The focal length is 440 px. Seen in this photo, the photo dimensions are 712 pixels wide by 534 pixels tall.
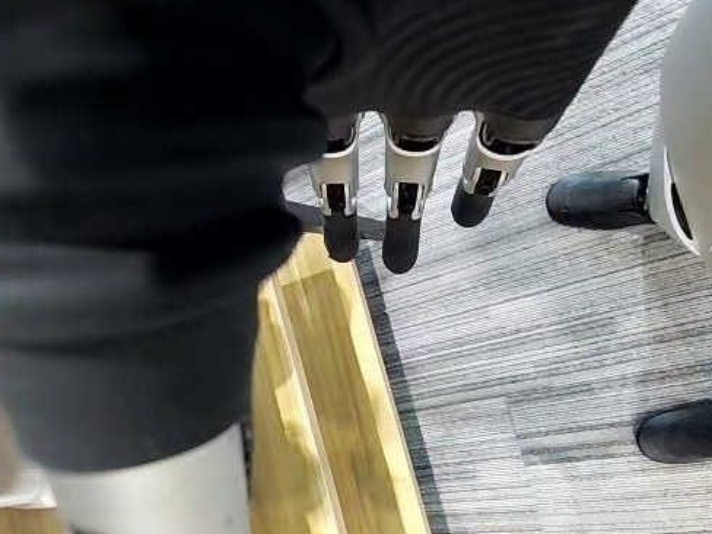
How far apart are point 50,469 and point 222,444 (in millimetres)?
19

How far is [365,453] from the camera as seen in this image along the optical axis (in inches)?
22.14

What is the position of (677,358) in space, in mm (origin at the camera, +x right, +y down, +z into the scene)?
(374, 106, 491)

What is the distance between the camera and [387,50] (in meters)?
0.063

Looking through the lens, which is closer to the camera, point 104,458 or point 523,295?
point 104,458

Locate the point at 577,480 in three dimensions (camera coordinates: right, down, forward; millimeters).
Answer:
(284, 275, 543)

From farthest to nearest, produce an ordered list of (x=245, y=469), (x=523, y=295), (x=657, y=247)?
(x=523, y=295)
(x=657, y=247)
(x=245, y=469)

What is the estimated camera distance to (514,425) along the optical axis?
57.8cm

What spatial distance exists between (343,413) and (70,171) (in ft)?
1.838

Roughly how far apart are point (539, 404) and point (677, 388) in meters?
0.157

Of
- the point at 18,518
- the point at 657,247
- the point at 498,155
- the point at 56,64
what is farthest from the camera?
the point at 657,247

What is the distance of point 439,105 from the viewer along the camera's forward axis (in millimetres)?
80

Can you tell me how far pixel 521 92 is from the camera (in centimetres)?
7.9

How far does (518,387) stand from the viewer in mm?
576

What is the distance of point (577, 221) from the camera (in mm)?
525

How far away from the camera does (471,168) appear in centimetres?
14.5

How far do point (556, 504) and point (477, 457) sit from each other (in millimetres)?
112

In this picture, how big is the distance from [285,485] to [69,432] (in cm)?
41.6

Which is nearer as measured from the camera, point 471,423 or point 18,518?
point 18,518

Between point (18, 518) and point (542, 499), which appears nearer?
point (18, 518)

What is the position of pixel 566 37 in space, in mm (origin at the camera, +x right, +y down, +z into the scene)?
(31, -34, 66)

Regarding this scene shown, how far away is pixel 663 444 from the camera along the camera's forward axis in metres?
0.483

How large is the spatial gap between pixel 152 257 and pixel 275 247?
1.5 centimetres
